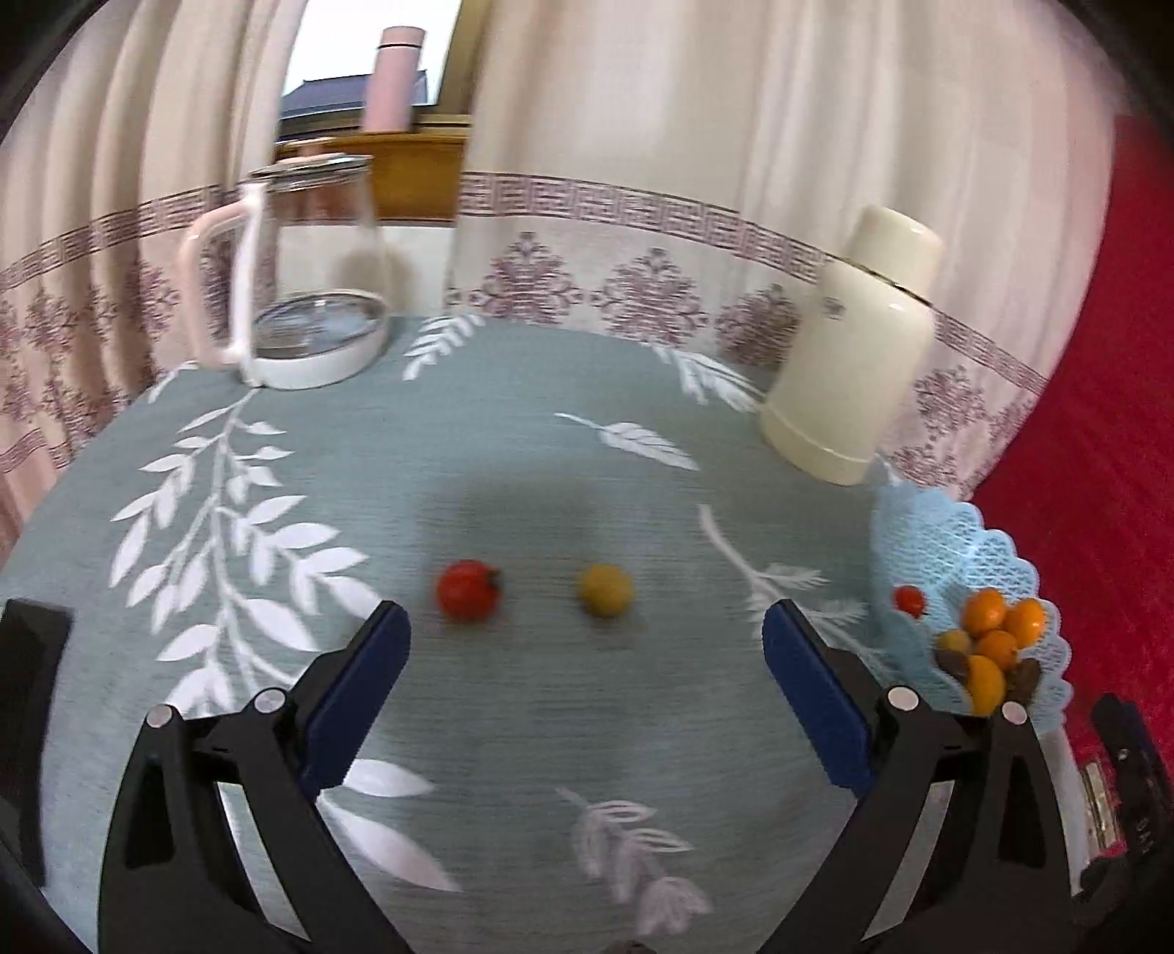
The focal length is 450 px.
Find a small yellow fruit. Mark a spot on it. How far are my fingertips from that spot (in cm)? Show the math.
Where the fingertips would meet: pixel (581, 599), depth ≈ 13.1 cm
Small yellow fruit: pixel (605, 588), depth ≈ 20.5 cm
Ahead = object depth - fingertip depth = 20.5 - 13.1 = 7.4 cm
Right of the fingertips ≈ 1.1 cm
Down from the fingertips ≈ 1.4 cm
Total distance = √(ahead² + right² + down²) = √(7.4² + 1.1² + 1.4²) = 7.6 cm
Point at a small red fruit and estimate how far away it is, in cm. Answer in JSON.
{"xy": [467, 588], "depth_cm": 18.6}
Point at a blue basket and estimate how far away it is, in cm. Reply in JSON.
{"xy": [931, 541], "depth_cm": 27.6}
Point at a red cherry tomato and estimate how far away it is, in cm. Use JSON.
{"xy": [907, 597], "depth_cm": 22.6}
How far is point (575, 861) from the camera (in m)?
0.118
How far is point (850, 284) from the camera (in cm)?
29.1
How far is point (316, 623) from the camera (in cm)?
17.2
